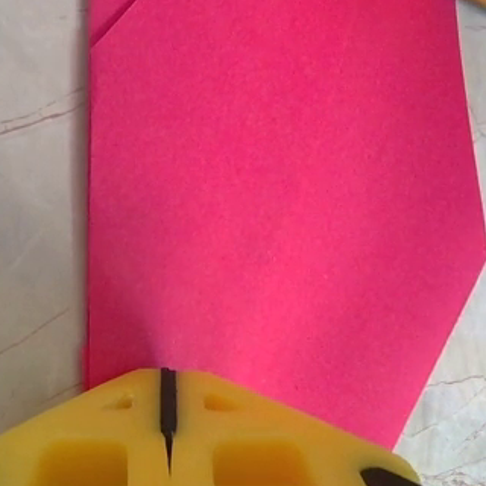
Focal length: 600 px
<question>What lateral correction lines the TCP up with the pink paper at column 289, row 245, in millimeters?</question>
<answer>right: 22 millimeters</answer>
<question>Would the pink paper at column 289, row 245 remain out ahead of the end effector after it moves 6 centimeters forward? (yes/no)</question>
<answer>no</answer>
